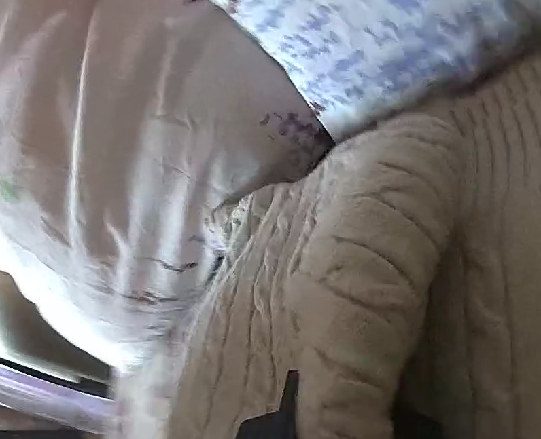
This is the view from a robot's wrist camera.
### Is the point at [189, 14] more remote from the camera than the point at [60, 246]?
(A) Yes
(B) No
(B) No

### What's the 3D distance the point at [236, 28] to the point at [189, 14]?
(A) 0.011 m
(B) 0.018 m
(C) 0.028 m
(C) 0.028 m

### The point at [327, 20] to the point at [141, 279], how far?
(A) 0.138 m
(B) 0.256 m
(B) 0.256 m

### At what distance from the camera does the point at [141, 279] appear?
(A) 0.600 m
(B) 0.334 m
(B) 0.334 m

